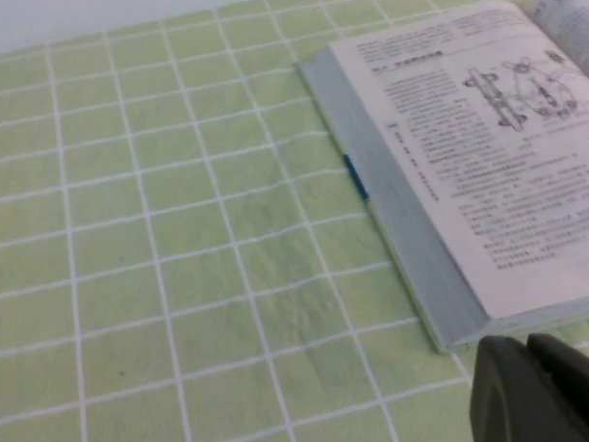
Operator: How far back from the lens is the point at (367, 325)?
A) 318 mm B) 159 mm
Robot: A)
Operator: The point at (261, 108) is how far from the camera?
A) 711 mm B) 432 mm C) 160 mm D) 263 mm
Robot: B)
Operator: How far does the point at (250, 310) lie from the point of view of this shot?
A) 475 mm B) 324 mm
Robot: B)
